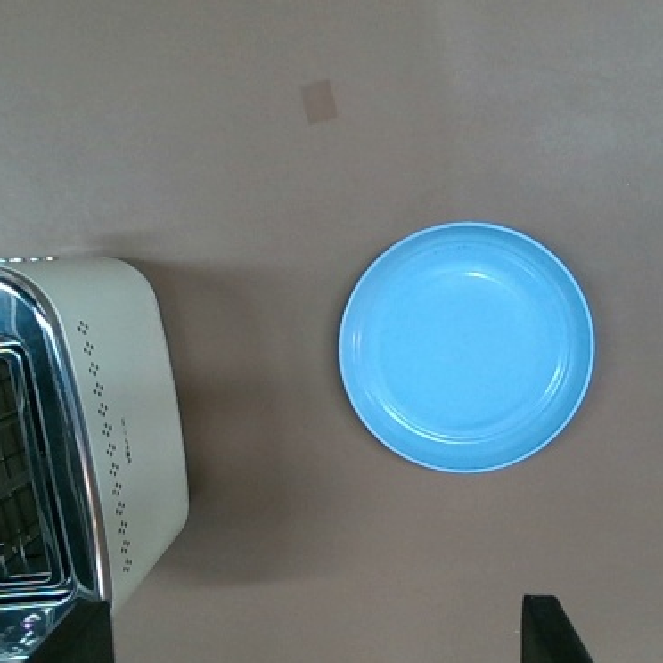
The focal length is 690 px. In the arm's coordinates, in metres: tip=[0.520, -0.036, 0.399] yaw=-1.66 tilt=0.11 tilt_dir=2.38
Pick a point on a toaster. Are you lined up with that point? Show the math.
Toaster: pixel (49, 355)
Spot straight below the gripper: (387, 340)
Offset right in the picture ≈ -0.189 m
Offset up in the picture ≈ 0.020 m (as if seen from straight overhead; perspective puts the point's pixel below the landing spot)
Picture right, in the arm's axes = (cos(yaw), sin(yaw)) = (cos(-1.66), sin(-1.66)) = (-0.089, -0.996)
Picture up, in the arm's axes = (-sin(yaw), cos(yaw)) = (0.996, -0.089)
Move = offset right × picture right + offset up × picture up = -0.189 × (-0.089, -0.996) + 0.020 × (0.996, -0.089) = (0.037, 0.186) m
Target = tip + move = (0.520, -0.036) + (0.037, 0.186) = (0.557, 0.150) m
Distance to move = √(0.037² + 0.186²) = 0.190 m
Lined up (within 0.02 m)? 0.190 ≥ 0.02, so no
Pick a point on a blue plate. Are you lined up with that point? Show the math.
Blue plate: pixel (469, 325)
Spot straight below the gripper: (387, 340)
Offset right in the picture ≈ 0.065 m
Offset up in the picture ≈ 0.012 m
Picture right, in the arm's axes = (cos(yaw), sin(yaw)) = (cos(-1.66), sin(-1.66)) = (-0.089, -0.996)
Picture up, in the arm's axes = (-sin(yaw), cos(yaw)) = (0.996, -0.089)
Move = offset right × picture right + offset up × picture up = 0.065 × (-0.089, -0.996) + 0.012 × (0.996, -0.089) = (0.006, -0.066) m
Target = tip + move = (0.520, -0.036) + (0.006, -0.066) = (0.526, -0.102) m
Distance to move = √(0.006² + (-0.066)²) = 0.066 m
Lined up (within 0.02 m)? 0.066 ≥ 0.02, so no
